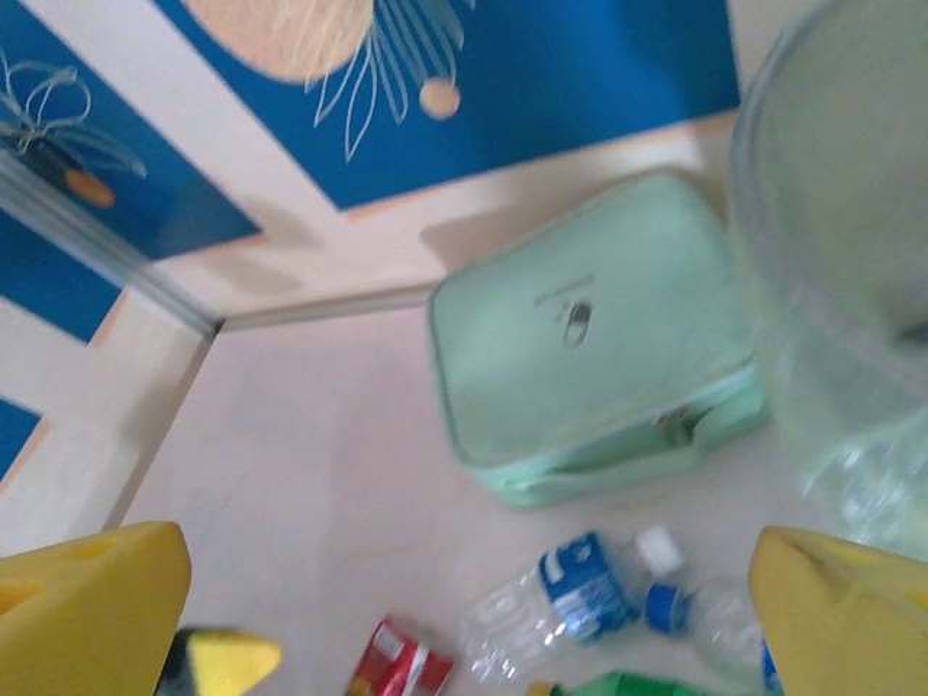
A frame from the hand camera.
Operator: To keep away from the blue cap at column 669, row 602, should the gripper head left or head right?
(a) left (b) right
Robot: (a)
Operator: The blue-capped bottle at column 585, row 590 right of jaws?
(a) Yes (b) No
Robot: (a)
